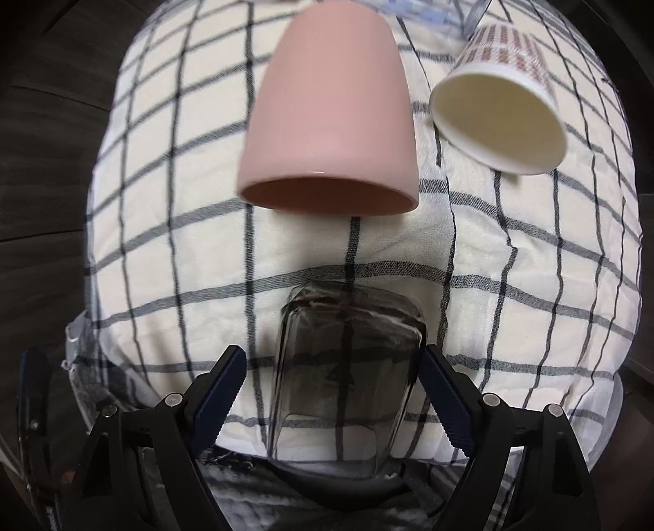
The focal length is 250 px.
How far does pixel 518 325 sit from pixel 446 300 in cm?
6.4

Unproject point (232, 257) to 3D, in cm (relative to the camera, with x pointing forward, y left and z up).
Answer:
(14.4, 6.0, 1.5)

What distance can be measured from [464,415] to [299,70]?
131mm

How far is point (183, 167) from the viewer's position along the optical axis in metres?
0.136

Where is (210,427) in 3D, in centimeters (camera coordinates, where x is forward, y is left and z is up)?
(6.9, 4.2, -5.0)

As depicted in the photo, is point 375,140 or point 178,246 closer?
point 375,140

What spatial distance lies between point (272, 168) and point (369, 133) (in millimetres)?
31

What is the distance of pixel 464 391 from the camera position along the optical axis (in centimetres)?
7.5

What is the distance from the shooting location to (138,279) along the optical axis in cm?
15.4

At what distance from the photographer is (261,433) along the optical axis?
0.551 ft

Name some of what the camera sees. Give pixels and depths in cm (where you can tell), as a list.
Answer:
- checked cloth (164, 245): 14.7 cm
- paper cup (503, 102): 7.0 cm
- pink cup (331, 110): 6.4 cm
- glass (348, 360)

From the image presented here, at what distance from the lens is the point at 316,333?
0.318 feet

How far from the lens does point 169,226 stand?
0.473 feet

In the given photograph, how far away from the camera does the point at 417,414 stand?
0.154m

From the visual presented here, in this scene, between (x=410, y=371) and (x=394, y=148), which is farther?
(x=410, y=371)

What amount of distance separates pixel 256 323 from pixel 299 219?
0.224 feet

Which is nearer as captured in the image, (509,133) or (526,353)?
(509,133)

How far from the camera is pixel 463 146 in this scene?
11.7 centimetres
